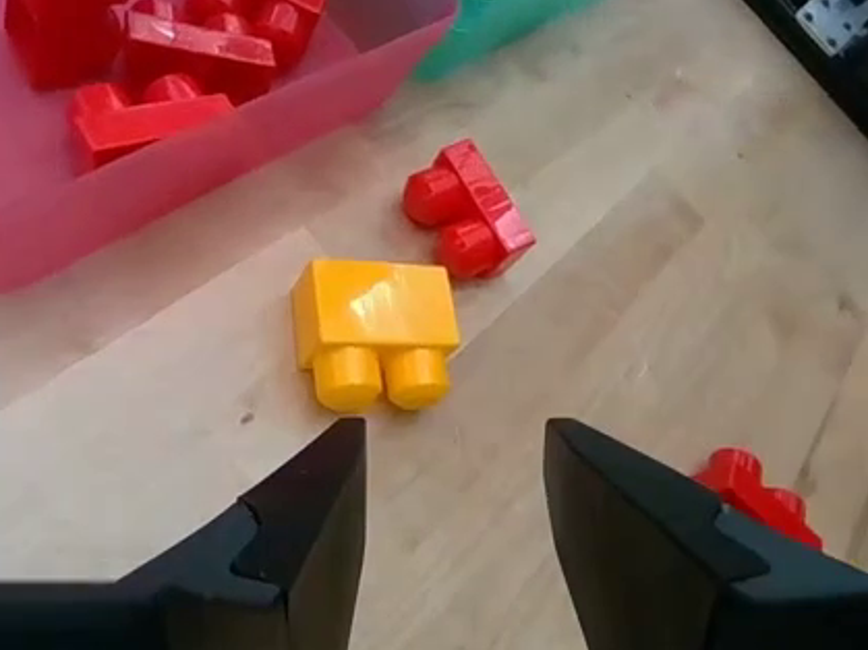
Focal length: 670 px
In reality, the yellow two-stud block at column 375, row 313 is three inches wide.
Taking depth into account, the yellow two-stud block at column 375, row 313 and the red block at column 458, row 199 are three inches apart.
